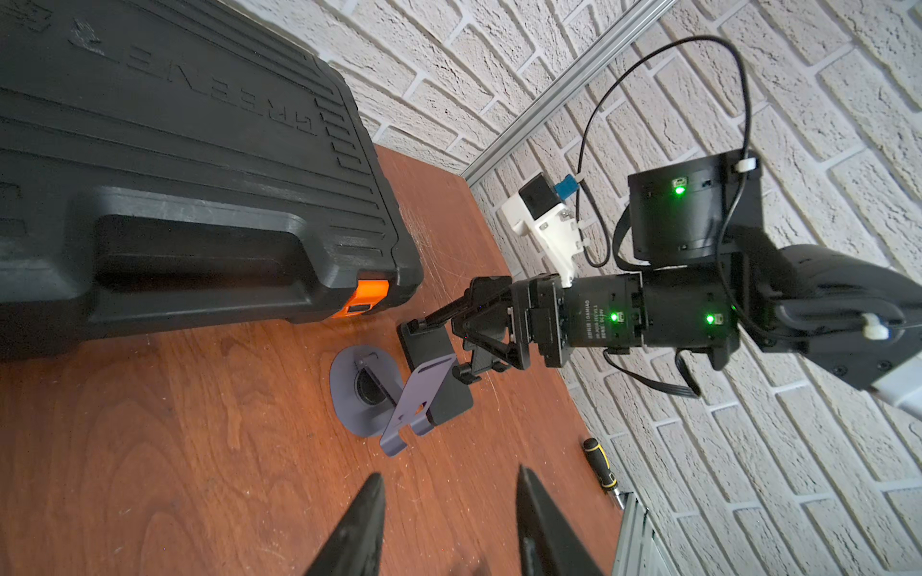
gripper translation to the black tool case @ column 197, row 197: 15.5 cm to the left, then 5.1 cm up, then 13.8 cm forward
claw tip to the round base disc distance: 22.3 cm
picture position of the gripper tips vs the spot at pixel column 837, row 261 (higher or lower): lower
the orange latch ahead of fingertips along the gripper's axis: 19.4 cm
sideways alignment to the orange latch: 7.4 cm to the left
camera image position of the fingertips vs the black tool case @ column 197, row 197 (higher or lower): lower
